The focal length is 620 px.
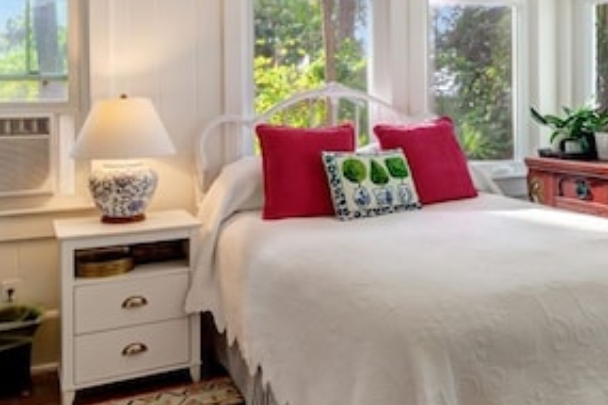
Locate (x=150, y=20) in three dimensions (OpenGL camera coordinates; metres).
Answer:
(-0.75, 0.91, -3.07)

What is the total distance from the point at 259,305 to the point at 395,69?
189 cm

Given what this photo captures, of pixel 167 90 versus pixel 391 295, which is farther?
pixel 167 90

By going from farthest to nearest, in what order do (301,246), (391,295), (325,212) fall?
(325,212), (301,246), (391,295)

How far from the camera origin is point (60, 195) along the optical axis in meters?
3.12

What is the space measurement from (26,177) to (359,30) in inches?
75.1

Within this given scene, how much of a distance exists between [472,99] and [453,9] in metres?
0.59

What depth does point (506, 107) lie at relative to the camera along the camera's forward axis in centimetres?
401

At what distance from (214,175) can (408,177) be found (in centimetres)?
100

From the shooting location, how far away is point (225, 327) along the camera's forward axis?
8.84 ft

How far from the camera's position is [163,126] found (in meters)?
3.00

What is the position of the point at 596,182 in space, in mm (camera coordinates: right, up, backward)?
(1475, 102, -3021)

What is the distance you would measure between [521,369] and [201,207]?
1.92 metres

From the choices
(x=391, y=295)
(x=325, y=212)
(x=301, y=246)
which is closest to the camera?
(x=391, y=295)

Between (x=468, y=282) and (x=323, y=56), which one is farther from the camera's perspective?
(x=323, y=56)

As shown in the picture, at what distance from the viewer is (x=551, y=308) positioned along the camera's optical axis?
5.10 feet

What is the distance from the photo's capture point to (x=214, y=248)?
2.84 m

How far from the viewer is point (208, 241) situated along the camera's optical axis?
284cm

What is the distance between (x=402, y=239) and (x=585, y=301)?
0.71m

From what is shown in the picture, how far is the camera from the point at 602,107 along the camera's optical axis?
12.4ft

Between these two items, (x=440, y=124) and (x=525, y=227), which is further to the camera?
(x=440, y=124)

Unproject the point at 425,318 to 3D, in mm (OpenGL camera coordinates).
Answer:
(289, -263, -1487)

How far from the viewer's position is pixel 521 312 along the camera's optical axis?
153 cm
